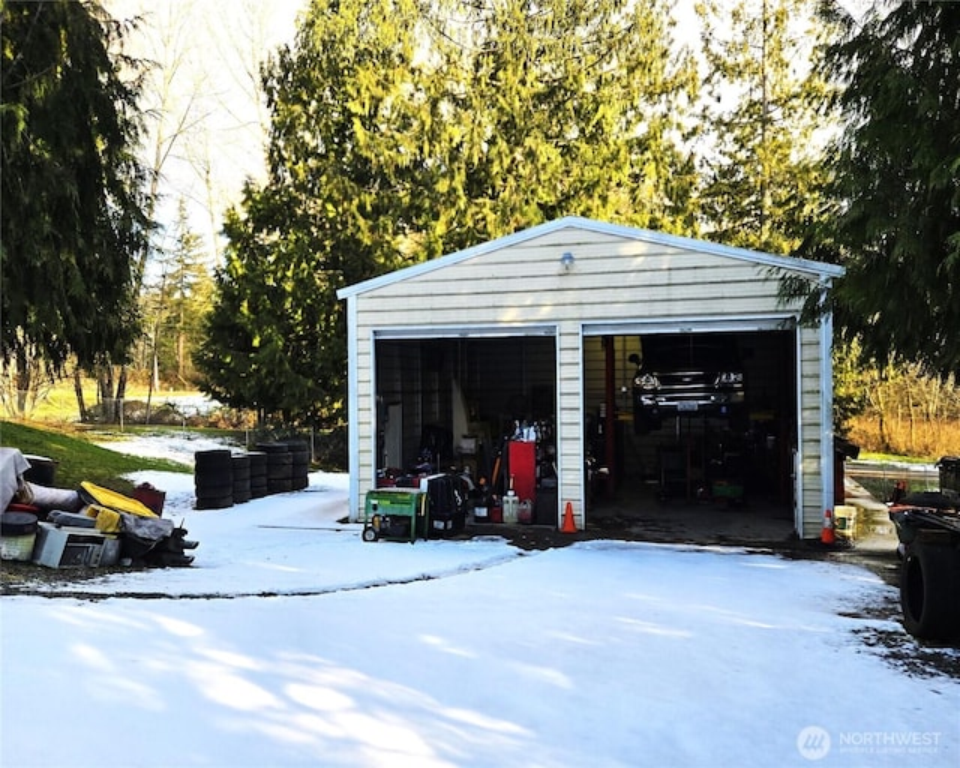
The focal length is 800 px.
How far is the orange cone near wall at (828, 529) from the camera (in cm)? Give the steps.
Edge pixels: (827, 508), (827, 545)
Real size ~ 41.5 cm
Size in pixels = 545 - 508 = 37 px
Distance = focal length * real size / size in pixels = 800 * 41.5 / 37 = 897.3 cm
